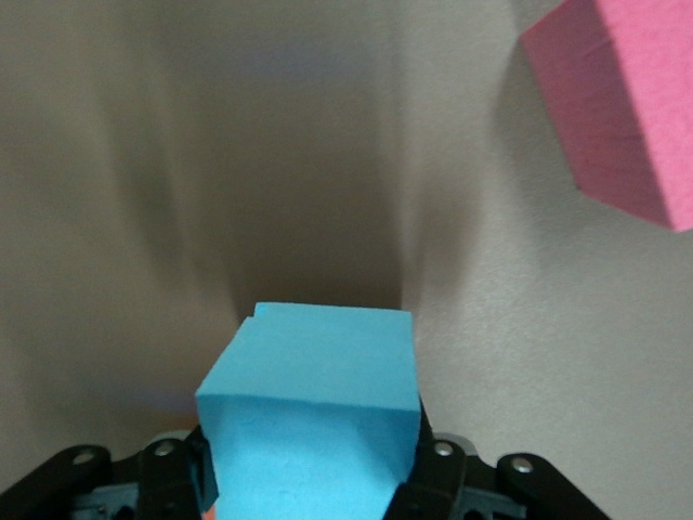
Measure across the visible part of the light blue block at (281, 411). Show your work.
Actual size ~ 6.0 cm
Edge pixels: (199, 411), (419, 411)
Size in pixels = 419 - 199 = 220 px
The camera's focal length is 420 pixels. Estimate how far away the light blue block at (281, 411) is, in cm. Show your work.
Distance from the camera = focal length * actual size / size in pixels = 420 * 6.0 / 220 = 11.5 cm
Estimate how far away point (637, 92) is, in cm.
8.9
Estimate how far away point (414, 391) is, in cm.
11.7
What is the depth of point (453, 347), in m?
0.178
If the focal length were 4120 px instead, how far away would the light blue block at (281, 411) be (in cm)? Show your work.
Distance from the camera = focal length * actual size / size in pixels = 4120 * 6.0 / 220 = 112.4 cm
